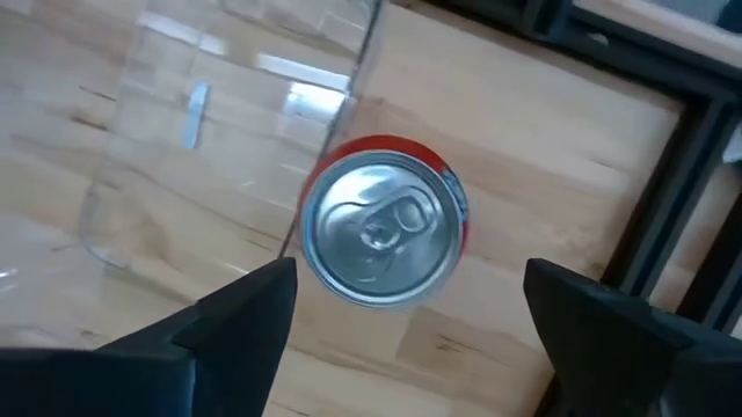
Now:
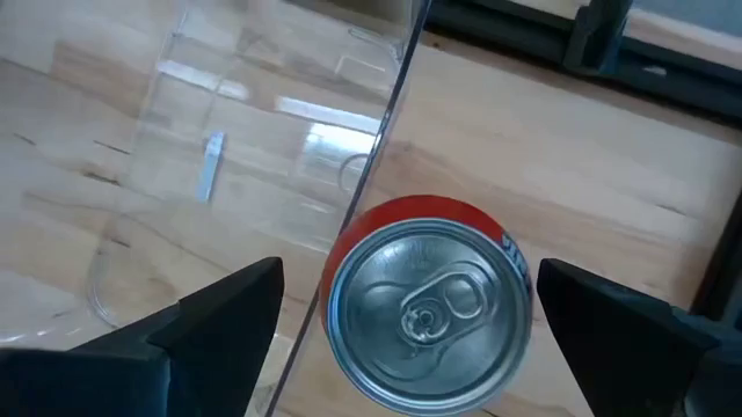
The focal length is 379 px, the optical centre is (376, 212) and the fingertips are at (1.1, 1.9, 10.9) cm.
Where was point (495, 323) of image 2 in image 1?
[434, 236]
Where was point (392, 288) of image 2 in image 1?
[354, 207]
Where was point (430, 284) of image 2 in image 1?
[385, 204]
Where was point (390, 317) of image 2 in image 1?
[352, 230]
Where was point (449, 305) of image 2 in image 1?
[399, 220]
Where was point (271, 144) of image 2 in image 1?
[252, 98]
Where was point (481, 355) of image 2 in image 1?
[423, 260]
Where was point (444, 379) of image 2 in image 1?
[394, 279]
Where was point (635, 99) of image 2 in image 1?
[581, 64]
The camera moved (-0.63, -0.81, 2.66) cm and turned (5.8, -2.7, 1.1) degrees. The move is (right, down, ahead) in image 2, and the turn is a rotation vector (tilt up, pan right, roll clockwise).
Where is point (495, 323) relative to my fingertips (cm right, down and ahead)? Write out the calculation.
Same point in image 1: (434, 236)
Lens distortion: small
Without the rotation = (434, 236) rotated by (-5.8, 2.7, -1.1) degrees = (454, 274)
Disparity in y = 274 − 323 = -49 px
Pixels from centre = 274 − 212 = 62 px
Depth = (focal length × move down − pixels from centre × move ahead) ÷ disparity = (379 × (-0.81) − 62 × 2.66) ÷ (-49) = (-306.99 − 164.92) ÷ (-49) = -471.91 ÷ (-49) = 9.6 cm
Right of the camera = (x − centre x) × depth ÷ focal length = (495 − 376) × 9.6 ÷ 379 = 3.0 cm
Down from the camera = (y − centre y) × depth ÷ focal length = (323 − 212) × 9.6 ÷ 379 = 2.8 cm
Offset = (right, down, depth) − fingertips = (3.0, 2.8, 9.6) − (1.1, 1.9, 10.9) = (1.9, 0.9, -1.3) cm
Between the fingers? maybe
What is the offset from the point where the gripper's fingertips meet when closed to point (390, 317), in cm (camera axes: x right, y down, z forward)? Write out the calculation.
Same point in image 1: (352, 230)
Lens distortion: small
Without the rotation = (352, 230) rotated by (-5.8, 2.7, -1.1) degrees = (370, 269)
Disparity in y = 269 − 317 = -48 px
Pixels from centre = 269 − 212 = 57 px
Depth = (focal length × move down − pixels from centre × move ahead) ÷ disparity = (379 × (-0.81) − 57 × 2.66) ÷ (-48) = (-306.99 − 151.62) ÷ (-48) = -458.61 ÷ (-48) = 9.6 cm
Right of the camera = (x − centre x) × depth ÷ focal length = (390 − 376) × 9.6 ÷ 379 = 0.4 cm
Down from the camera = (y − centre y) × depth ÷ focal length = (317 − 212) × 9.6 ÷ 379 = 2.7 cm
Offset = (right, down, depth) − fingertips = (0.4, 2.7, 9.6) − (1.1, 1.9, 10.9) = (-0.7, 0.8, -1.3) cm
Between the fingers? yes
